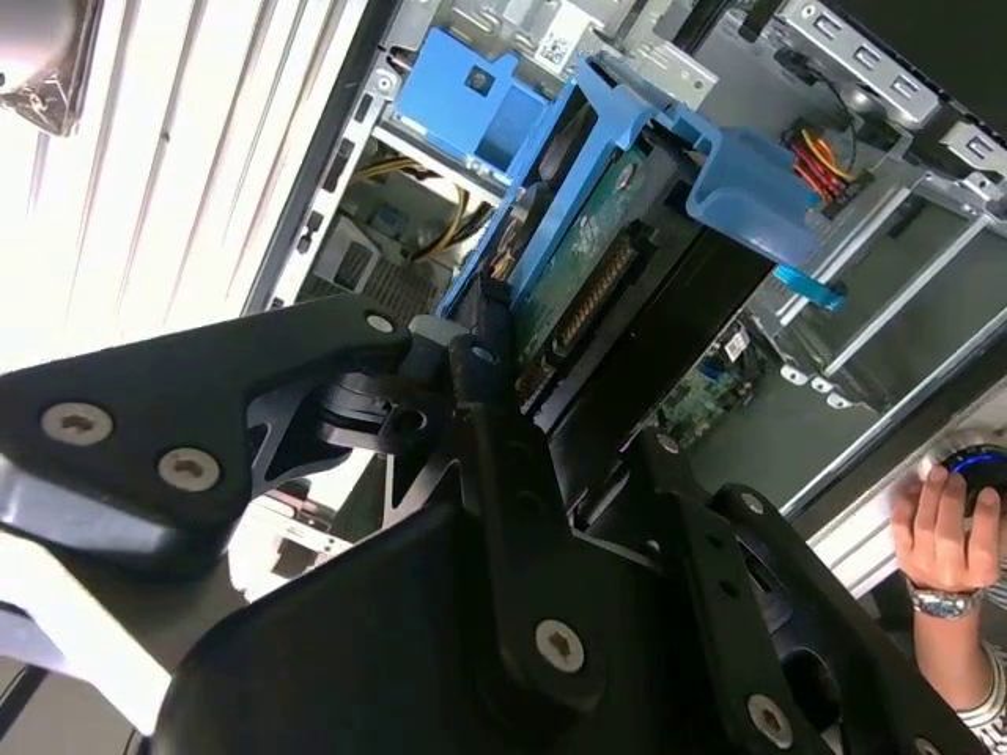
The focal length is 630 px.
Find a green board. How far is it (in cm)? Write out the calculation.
Position in the image: (586, 244)
Endpoints: (516, 349), (643, 155)
Apparent size = sqrt((643 - 516)^2 + (349 - 155)^2) = 232 px
Actual size: about 4.6 cm
Depth = focal length * actual size / apparent size = 630 * 4.6 / 232 = 12.5 cm
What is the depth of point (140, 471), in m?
0.064
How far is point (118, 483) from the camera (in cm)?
6.2
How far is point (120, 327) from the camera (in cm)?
53.6
